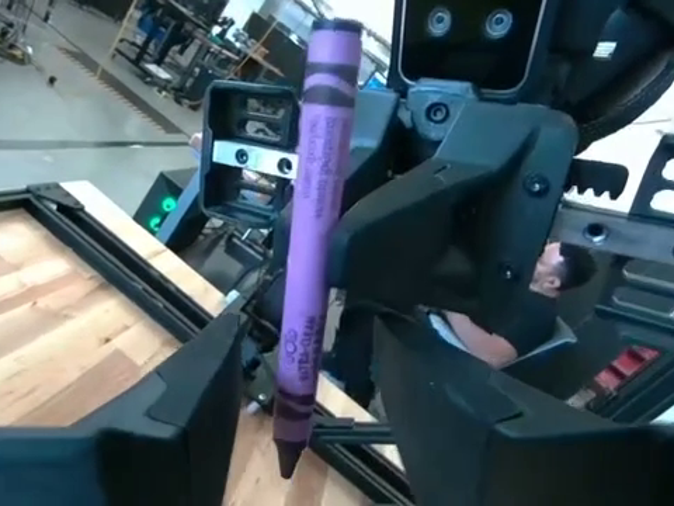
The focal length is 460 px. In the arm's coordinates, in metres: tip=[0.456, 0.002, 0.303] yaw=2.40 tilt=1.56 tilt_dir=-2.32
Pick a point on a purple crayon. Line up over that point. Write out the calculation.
Purple crayon: pixel (309, 211)
Going straight down, the gripper lands at: (313, 336)
Offset right in the picture ≈ -0.023 m
Offset up in the picture ≈ -0.015 m (as if seen from straight overhead; perspective puts the point's pixel above the landing spot)
Picture right, in the arm's axes = (cos(yaw), sin(yaw)) = (cos(2.40), sin(2.40)) = (-0.737, 0.675)
Picture up, in the arm's axes = (-sin(yaw), cos(yaw)) = (-0.675, -0.737)
Move = offset right · picture right + offset up · picture up = -0.023 · (-0.737, 0.675) + (-0.015) · (-0.675, -0.737) = (0.027, -0.004) m
Target = tip + move = (0.456, 0.002) + (0.027, -0.004) = (0.483, -0.002) m
Distance to move = √(0.027² + (-0.004)²) = 0.027 m
Lined up to begin with (within 0.02 m)? 0.027 ≥ 0.02, so no
